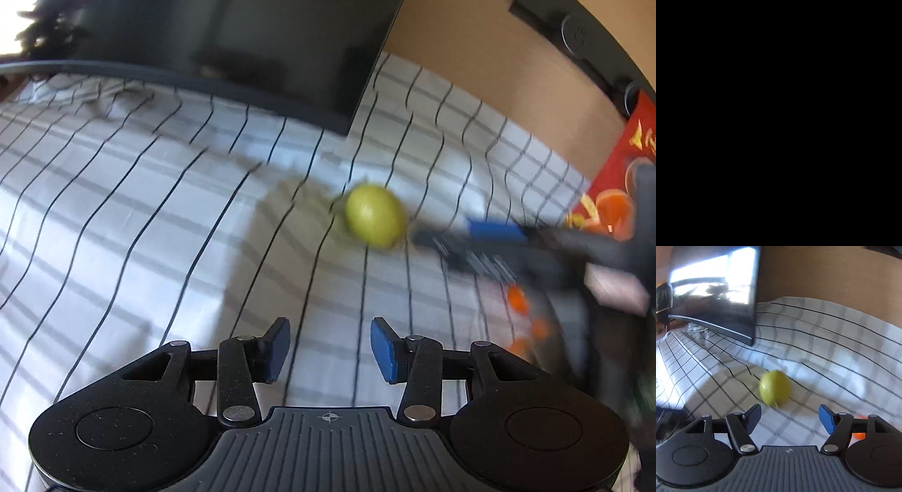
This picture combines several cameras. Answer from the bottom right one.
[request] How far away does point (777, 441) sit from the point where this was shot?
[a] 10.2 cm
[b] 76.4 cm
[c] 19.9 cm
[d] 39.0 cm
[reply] c
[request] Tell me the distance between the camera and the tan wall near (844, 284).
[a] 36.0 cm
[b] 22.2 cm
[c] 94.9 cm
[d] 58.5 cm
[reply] b
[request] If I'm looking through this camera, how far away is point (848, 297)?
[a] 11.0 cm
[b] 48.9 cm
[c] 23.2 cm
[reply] c
